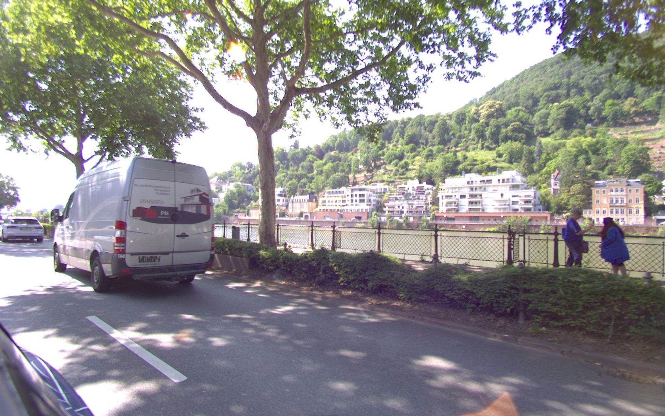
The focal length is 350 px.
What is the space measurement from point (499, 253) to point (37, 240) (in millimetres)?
23902

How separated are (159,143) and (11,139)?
14304mm

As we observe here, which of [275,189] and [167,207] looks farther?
[275,189]

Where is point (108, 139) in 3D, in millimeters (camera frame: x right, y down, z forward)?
(-16615, -4972, 26284)

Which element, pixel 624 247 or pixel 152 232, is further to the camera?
pixel 624 247

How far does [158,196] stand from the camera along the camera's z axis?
5856 mm

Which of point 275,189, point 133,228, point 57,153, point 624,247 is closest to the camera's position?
point 133,228

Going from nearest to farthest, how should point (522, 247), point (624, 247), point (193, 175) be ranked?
point (193, 175)
point (624, 247)
point (522, 247)

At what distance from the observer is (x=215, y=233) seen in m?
6.57

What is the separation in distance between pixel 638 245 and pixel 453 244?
14.9ft

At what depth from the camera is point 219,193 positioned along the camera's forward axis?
22.1 ft

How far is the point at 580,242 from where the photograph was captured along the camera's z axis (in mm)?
8910

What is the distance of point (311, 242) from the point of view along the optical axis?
1627 cm

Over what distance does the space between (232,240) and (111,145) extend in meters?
25.0

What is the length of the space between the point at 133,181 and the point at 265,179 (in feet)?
20.9

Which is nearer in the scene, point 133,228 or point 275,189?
point 133,228

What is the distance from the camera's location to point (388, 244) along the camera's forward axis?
507 inches

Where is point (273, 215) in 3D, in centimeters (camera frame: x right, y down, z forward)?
(-191, 31, 1231)

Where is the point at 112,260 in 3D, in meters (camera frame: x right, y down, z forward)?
(-3.83, 0.92, 6.15)

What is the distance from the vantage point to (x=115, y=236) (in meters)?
5.99

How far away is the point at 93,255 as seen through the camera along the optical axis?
6748 mm

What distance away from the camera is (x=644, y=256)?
8.75 m

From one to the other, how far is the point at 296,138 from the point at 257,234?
914cm
